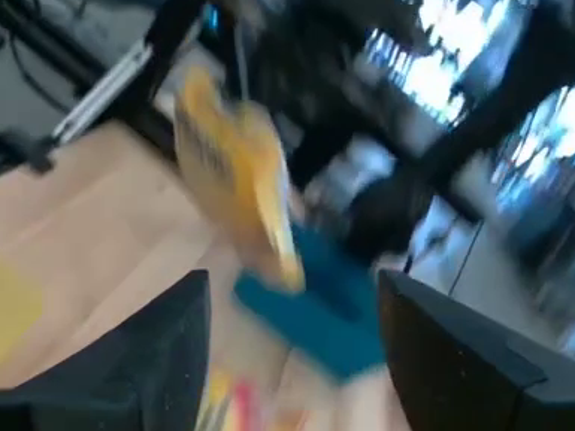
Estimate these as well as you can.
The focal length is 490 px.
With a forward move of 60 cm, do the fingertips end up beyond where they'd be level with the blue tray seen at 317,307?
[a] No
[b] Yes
b
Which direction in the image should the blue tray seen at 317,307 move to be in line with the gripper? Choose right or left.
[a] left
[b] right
a
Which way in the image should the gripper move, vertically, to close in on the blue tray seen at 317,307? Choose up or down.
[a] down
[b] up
a
